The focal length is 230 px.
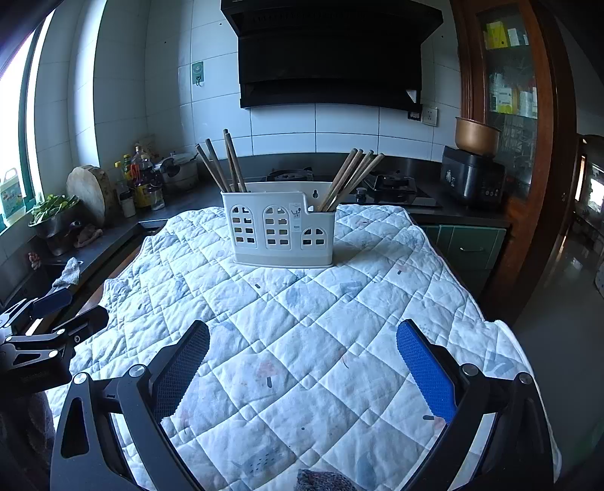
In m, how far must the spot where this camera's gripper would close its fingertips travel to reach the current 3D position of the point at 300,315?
0.200

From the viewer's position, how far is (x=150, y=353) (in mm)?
252

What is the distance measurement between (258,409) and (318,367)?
0.086 meters

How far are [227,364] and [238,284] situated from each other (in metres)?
0.159

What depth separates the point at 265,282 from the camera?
389mm

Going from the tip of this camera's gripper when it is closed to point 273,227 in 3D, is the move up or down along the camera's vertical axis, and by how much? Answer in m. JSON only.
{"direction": "up", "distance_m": 0.086}

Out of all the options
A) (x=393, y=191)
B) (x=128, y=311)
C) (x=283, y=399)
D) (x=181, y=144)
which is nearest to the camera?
(x=283, y=399)

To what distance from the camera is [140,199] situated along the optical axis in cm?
82.2

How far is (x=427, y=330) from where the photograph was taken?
28.1 centimetres

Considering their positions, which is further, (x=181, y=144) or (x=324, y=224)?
(x=181, y=144)

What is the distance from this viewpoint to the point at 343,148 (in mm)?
1088

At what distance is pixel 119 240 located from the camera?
64.3 centimetres

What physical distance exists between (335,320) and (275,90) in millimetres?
1054

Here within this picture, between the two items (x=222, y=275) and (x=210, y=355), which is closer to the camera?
(x=210, y=355)

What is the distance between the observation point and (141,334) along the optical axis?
27.9 centimetres

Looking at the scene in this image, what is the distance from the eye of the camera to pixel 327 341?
0.282 m

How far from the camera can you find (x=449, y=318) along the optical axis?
0.960 ft

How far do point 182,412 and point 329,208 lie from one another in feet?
1.152

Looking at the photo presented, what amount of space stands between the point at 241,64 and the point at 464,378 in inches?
48.46

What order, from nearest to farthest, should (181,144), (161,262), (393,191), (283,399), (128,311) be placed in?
1. (283,399)
2. (128,311)
3. (161,262)
4. (393,191)
5. (181,144)

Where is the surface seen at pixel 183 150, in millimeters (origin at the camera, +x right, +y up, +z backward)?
(-660, 597, -1090)

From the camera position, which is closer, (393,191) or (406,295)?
(406,295)

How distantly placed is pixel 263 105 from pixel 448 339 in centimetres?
113.0

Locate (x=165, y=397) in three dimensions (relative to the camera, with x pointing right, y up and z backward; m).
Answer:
(-0.049, -0.050, -0.062)

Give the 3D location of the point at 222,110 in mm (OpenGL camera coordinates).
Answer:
(-406, 756, -982)

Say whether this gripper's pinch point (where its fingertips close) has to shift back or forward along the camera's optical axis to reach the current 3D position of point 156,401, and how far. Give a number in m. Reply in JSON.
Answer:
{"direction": "back", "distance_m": 0.073}

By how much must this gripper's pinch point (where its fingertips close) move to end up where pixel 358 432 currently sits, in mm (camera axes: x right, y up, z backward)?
(56, -137, -49)
